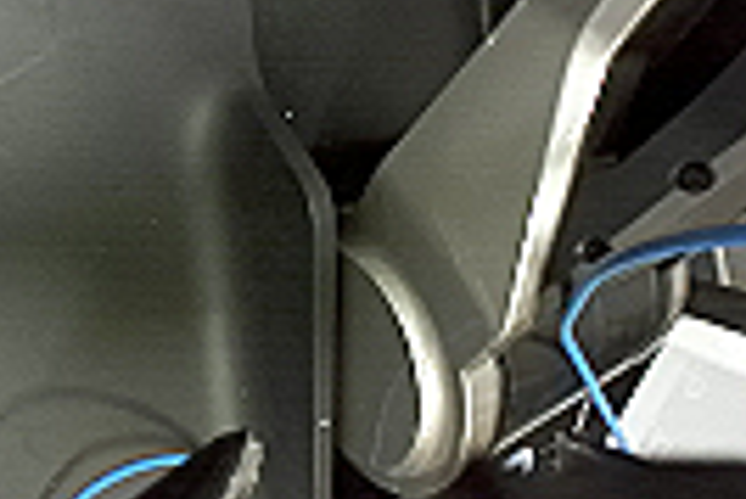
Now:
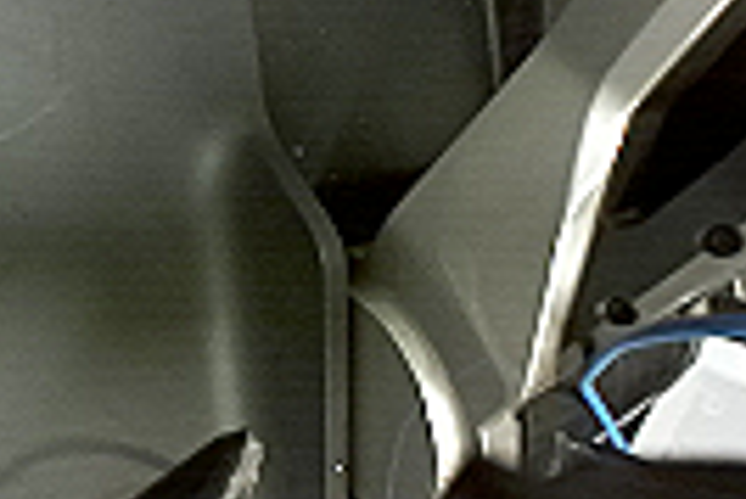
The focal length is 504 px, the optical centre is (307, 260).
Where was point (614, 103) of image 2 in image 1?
[597, 44]
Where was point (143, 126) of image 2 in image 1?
[136, 77]
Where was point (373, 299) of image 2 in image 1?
[362, 254]
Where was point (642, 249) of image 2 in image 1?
[621, 194]
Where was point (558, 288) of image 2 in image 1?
[540, 234]
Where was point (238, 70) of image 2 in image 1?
[232, 26]
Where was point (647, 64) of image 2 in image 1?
[628, 7]
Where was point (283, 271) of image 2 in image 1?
[274, 226]
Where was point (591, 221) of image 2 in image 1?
[574, 168]
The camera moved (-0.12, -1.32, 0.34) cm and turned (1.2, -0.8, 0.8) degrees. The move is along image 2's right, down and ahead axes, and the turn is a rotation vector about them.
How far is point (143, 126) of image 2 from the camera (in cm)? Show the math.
In image 1: (136, 77)
Lens distortion: small
Corrected for the turn = (136, 77) rotated by (-1.2, 0.8, -0.8) degrees = (143, 92)
Disparity in y = 92 − 126 = -34 px
Pixels from centre = 92 − 260 = -168 px
Depth = (focal length × move down − pixels from centre × move ahead) / disparity = (504 × (-1.32) − (-168) × 0.34) / (-34) = (-665.28 − (-57.12)) / (-34) = -608.16 / (-34) = 17.9 cm
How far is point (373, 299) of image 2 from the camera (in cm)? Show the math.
In image 1: (362, 254)
Lens distortion: small
Corrected for the turn = (362, 254) rotated by (-1.2, 0.8, -0.8) degrees = (369, 264)
Disparity in y = 264 − 299 = -35 px
Pixels from centre = 264 − 260 = 4 px
Depth = (focal length × move down − pixels from centre × move ahead) / disparity = (504 × (-1.32) − 4 × 0.34) / (-35) = (-665.28 − 1.36) / (-35) = -666.64 / (-35) = 19.0 cm
